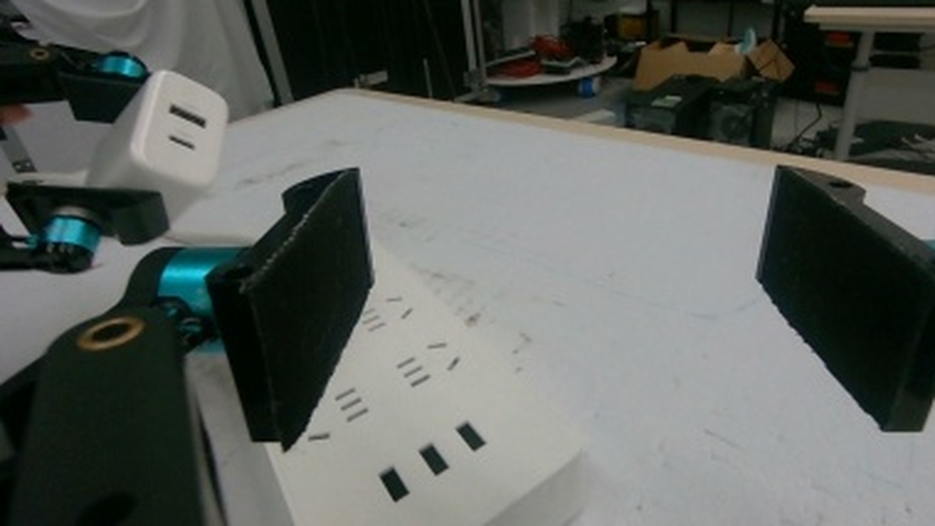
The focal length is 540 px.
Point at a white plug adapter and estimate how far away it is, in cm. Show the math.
Pixel: (159, 154)
Endpoints: (115, 122), (218, 164)
Apparent size = sqrt((218 - 115)^2 + (164 - 122)^2) = 111 px
Real size: about 3.8 cm
Depth = focal length * real size / apparent size = 540 * 3.8 / 111 = 18.5 cm
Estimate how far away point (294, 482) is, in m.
0.17
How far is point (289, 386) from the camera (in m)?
0.08
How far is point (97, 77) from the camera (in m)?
0.20
